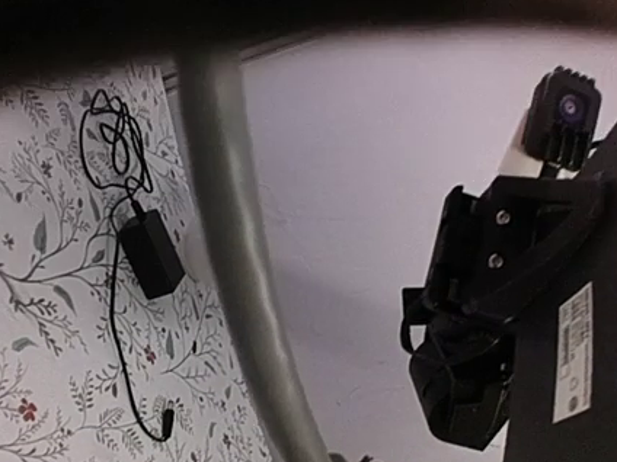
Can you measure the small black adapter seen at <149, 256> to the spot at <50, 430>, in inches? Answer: approx. 8.3 inches
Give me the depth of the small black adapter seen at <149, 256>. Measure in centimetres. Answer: approx. 43.3 centimetres
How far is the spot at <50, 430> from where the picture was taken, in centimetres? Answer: approx. 24.4 centimetres
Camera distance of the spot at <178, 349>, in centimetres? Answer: approx. 47.8 centimetres
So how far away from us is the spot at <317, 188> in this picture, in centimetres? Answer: approx. 75.3 centimetres
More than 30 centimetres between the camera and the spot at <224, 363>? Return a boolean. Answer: true
